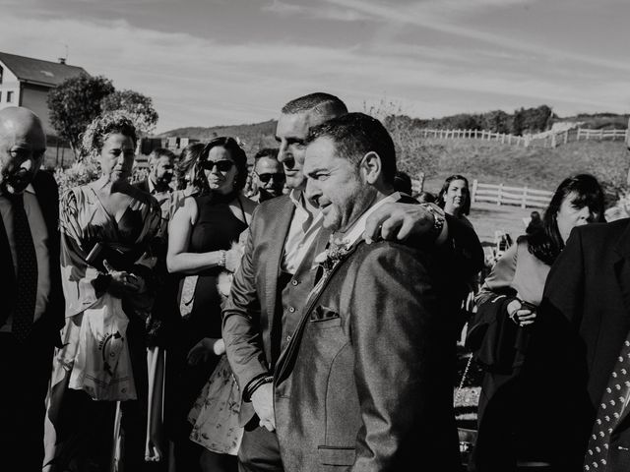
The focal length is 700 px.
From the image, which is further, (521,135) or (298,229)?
(521,135)

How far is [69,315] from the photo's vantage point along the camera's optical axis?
4988mm

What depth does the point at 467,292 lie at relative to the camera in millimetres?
2645

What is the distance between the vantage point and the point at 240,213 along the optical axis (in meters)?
5.23

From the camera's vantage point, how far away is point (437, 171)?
53219 mm

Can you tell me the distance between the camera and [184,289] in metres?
5.02

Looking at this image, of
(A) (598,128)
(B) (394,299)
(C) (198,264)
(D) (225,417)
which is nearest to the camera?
(B) (394,299)

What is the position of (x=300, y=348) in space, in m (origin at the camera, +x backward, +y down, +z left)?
(-2.54, 0.41, 0.05)

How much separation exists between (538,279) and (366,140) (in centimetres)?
296

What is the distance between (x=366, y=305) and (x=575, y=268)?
3.95ft

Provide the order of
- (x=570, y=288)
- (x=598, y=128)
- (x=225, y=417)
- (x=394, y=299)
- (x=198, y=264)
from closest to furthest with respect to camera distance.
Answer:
(x=394, y=299) < (x=570, y=288) < (x=225, y=417) < (x=198, y=264) < (x=598, y=128)

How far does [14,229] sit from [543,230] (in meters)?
3.65

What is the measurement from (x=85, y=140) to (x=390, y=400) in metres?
4.09

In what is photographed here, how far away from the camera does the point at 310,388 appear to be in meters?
2.40

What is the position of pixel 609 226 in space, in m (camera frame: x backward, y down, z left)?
(-2.93, -0.04, -1.24)

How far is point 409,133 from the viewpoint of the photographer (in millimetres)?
47781

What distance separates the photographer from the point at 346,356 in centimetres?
230

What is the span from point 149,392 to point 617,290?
3.80m

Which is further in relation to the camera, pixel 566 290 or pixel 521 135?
pixel 521 135

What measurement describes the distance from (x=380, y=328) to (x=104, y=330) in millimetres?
3365

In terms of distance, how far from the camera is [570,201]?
509cm

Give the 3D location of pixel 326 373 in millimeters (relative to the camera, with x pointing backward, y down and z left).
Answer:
(-2338, 461, -38)

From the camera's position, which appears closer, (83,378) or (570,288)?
(570,288)
